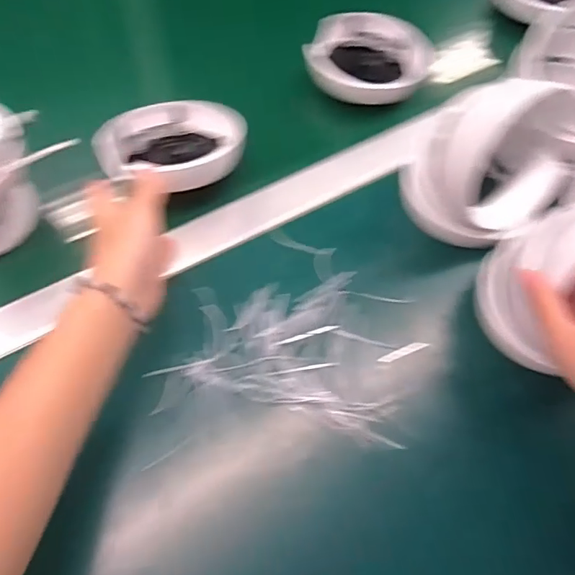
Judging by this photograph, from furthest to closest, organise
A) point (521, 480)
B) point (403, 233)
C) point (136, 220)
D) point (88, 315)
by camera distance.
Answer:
point (403, 233) → point (521, 480) → point (136, 220) → point (88, 315)

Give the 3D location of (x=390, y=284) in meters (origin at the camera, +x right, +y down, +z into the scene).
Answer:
(0.090, -0.003, 0.430)

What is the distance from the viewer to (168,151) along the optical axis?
45.9cm

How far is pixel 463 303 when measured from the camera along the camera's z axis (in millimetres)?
408

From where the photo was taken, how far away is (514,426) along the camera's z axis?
0.367 metres

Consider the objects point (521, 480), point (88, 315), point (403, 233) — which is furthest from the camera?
point (403, 233)

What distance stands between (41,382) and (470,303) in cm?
31.9

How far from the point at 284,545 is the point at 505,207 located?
1.119ft

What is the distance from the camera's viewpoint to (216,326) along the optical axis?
0.388 m

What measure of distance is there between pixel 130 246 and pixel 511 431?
0.302 meters

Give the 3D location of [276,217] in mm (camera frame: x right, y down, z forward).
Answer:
(-10, -61, 435)

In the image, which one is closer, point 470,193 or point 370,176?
point 470,193

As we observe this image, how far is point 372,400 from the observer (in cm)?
37.4

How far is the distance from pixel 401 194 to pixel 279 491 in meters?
0.269

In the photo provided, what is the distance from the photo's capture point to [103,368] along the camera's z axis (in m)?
0.293

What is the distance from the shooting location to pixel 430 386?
380 mm

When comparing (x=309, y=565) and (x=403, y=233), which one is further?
(x=403, y=233)

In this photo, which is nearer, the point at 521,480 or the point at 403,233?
the point at 521,480

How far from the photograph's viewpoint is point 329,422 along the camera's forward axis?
36.4 cm

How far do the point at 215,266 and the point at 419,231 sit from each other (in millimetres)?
181

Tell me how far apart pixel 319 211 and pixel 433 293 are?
0.401 feet

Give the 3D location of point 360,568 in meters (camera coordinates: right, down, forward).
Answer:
(0.050, 0.191, 0.336)

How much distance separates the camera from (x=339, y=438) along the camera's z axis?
1.187ft
